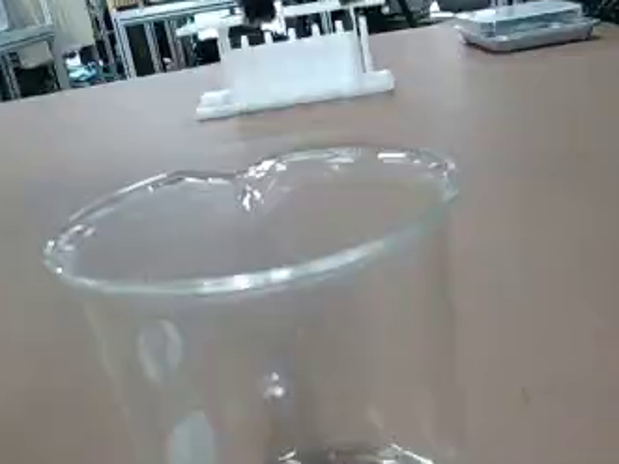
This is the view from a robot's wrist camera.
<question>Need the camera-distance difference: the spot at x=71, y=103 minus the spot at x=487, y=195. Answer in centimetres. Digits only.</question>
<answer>74.9</answer>
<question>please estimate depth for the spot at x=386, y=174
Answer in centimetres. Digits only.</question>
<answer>16.4</answer>
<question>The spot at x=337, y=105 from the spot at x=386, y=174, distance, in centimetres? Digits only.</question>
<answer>63.0</answer>
